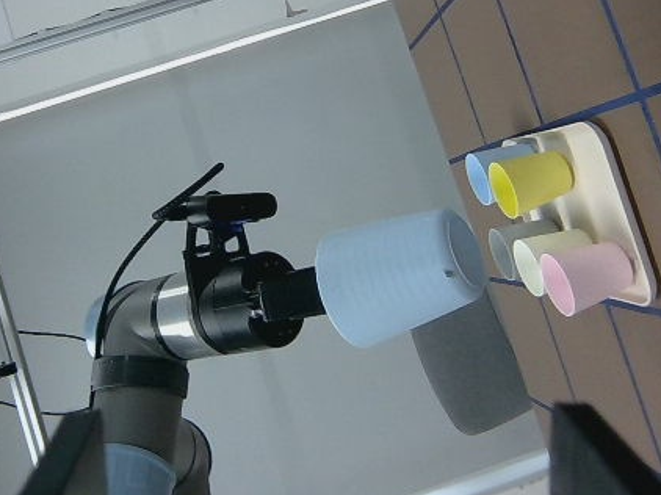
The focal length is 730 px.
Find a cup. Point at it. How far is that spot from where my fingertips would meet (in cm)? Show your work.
Where the fingertips would meet: at (323, 422), depth ~ 16.0 cm
Cup: at (585, 276), depth ~ 83.9 cm
Ahead = object depth - fingertip depth = 83.9 - 16.0 = 67.9 cm
Right of the fingertips ~ 35.1 cm
Down from the fingertips ~ 7.7 cm
Straight-line distance = sqrt(ahead**2 + right**2 + down**2) = sqrt(67.9**2 + 35.1**2 + 7.7**2) = 76.8 cm
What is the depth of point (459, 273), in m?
0.48
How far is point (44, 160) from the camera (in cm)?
255.6
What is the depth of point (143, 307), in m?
0.64
